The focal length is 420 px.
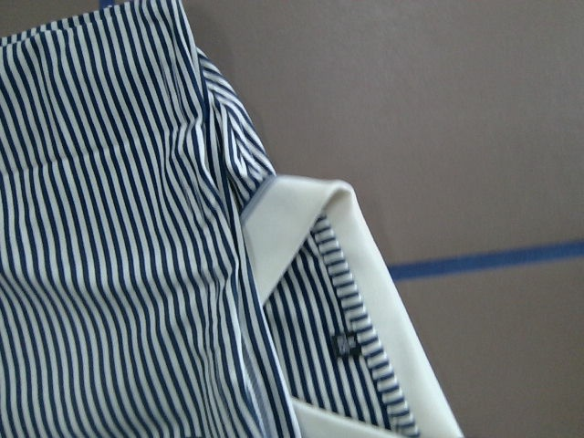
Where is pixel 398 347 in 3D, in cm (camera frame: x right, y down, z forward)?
(5.7, 7.0, 22.8)

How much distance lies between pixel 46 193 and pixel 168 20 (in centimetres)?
12.3

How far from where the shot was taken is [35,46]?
246 millimetres

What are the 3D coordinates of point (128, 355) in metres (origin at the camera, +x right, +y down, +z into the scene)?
(-0.089, 0.075, 0.228)

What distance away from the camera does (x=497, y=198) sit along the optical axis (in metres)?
0.244

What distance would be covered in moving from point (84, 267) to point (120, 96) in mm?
99

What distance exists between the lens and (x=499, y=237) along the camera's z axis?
0.241 metres

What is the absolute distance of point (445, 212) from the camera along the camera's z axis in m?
0.243

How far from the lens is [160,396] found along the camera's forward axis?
225 mm

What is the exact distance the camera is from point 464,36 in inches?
10.10

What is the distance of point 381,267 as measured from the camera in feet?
0.765

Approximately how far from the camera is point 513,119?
25.0cm

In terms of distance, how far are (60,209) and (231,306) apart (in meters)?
0.112

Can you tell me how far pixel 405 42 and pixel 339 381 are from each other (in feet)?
0.661

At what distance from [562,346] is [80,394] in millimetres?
265

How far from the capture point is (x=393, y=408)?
224mm

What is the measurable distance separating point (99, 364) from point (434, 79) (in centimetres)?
25.1

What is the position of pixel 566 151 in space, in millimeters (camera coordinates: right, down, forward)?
(161, -39, 247)
